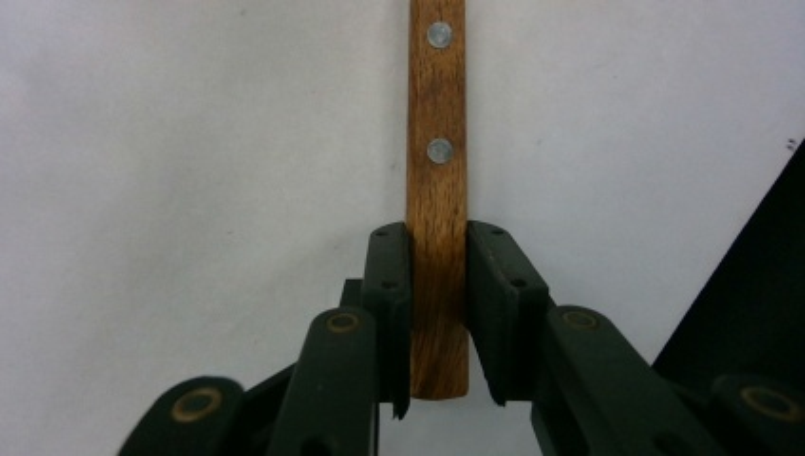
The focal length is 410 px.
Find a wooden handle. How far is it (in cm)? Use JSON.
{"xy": [437, 103], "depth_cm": 8.6}
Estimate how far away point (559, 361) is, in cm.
6.1
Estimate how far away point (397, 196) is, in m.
0.109
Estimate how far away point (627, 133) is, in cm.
10.9
